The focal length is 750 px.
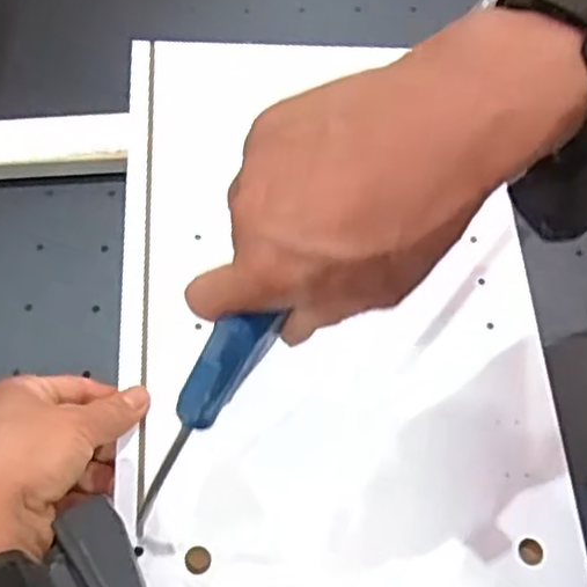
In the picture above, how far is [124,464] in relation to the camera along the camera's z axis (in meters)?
0.439

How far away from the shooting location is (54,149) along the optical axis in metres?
0.572

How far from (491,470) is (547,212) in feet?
0.698

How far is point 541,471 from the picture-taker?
473mm

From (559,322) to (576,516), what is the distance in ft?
0.437

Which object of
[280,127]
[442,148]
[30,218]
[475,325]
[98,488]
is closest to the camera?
[442,148]

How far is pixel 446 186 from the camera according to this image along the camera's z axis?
27.0 cm

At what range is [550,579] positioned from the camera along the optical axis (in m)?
0.448

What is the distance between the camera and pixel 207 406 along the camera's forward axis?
335mm

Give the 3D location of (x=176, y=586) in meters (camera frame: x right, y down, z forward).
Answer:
(-0.065, 0.160, 0.417)

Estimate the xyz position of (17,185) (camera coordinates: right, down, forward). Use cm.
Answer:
(-22.1, -8.6, 58.2)

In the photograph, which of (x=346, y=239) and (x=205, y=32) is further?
(x=205, y=32)

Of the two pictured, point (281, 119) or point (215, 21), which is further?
point (215, 21)

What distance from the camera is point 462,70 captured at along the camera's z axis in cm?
26.3

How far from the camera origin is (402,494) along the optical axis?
45.6 centimetres

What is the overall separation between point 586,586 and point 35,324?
0.390 m

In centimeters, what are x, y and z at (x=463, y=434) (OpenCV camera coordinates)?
(10.4, 8.6, 47.6)

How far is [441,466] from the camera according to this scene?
0.466 m

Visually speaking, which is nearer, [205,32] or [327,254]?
[327,254]

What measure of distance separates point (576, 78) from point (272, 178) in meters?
0.113

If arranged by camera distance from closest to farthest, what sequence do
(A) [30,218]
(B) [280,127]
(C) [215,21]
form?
(B) [280,127] → (A) [30,218] → (C) [215,21]

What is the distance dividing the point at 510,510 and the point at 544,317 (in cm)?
14.1

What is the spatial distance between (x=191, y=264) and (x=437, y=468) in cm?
20.0
